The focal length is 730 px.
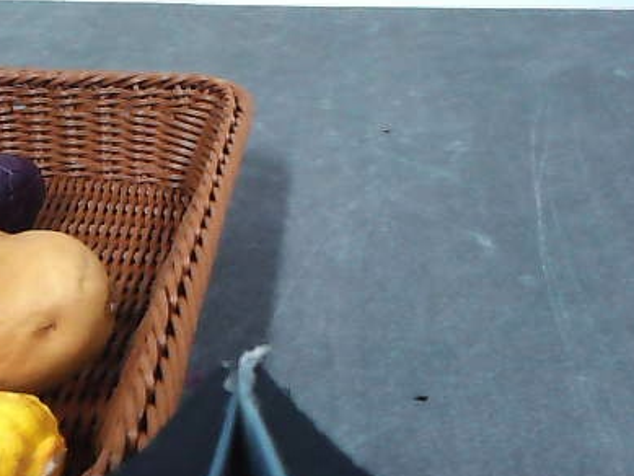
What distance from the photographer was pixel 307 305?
0.343m

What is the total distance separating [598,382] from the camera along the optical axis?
1.032ft

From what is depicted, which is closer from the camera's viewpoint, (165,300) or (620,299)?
(165,300)

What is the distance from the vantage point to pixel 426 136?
1.621 feet

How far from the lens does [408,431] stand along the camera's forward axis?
0.286m

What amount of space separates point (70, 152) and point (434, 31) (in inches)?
15.10

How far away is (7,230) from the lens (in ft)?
1.060

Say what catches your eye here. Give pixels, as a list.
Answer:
- wicker basket (186, 199)

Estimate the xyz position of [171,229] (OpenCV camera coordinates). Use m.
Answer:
(-0.074, -0.005, 0.371)

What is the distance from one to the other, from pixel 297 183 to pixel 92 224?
0.126 metres

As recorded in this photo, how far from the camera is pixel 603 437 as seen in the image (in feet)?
0.953

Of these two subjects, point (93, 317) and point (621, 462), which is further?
point (621, 462)

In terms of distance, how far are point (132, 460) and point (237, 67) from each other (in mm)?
521

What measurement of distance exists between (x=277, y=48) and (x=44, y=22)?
223 millimetres

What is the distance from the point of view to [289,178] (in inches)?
17.37

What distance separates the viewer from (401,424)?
0.946ft

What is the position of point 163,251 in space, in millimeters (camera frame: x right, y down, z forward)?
(-75, 7, 354)

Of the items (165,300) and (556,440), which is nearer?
(165,300)
